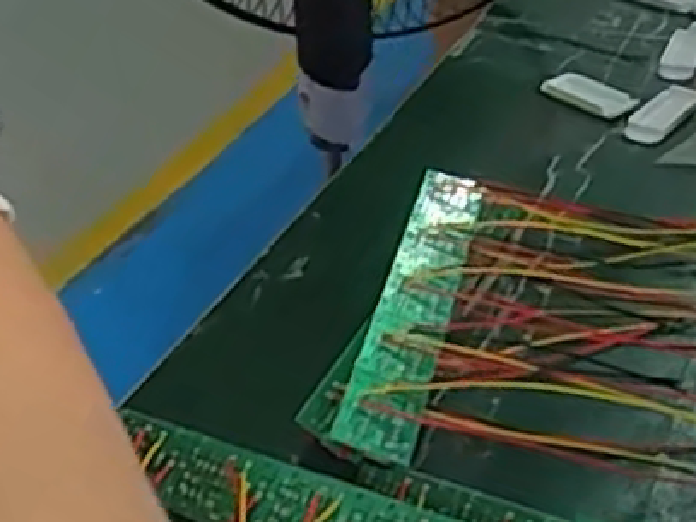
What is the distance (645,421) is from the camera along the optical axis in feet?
1.223

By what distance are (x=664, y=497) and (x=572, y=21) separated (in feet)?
1.373

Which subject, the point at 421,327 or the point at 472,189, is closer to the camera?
the point at 421,327

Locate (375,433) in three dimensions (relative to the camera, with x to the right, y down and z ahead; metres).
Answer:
(0.009, 0.054, 0.345)

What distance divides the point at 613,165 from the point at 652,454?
212 millimetres

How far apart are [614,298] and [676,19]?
314 millimetres

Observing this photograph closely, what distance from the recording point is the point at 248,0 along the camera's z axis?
787 mm

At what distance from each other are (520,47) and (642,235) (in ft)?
0.771

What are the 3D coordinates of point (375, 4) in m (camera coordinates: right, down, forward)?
(0.021, -0.186, 0.809)

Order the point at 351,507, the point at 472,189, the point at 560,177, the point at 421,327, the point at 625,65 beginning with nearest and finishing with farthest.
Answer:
the point at 351,507 → the point at 421,327 → the point at 472,189 → the point at 560,177 → the point at 625,65

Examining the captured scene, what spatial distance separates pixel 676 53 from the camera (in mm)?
642

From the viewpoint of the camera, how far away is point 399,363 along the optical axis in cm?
37.5

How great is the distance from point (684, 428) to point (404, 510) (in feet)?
0.354

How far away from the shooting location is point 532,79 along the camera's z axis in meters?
0.622

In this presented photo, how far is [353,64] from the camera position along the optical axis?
88.2 centimetres

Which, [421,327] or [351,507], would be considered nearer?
[351,507]

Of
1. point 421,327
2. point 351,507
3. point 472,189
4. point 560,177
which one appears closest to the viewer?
point 351,507

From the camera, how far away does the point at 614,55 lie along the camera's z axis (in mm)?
647

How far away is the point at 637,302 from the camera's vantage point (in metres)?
0.436

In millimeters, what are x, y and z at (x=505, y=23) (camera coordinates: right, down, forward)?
(101, -151, 704)

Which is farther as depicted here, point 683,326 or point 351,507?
point 683,326

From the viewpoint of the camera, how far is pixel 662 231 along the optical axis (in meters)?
0.473
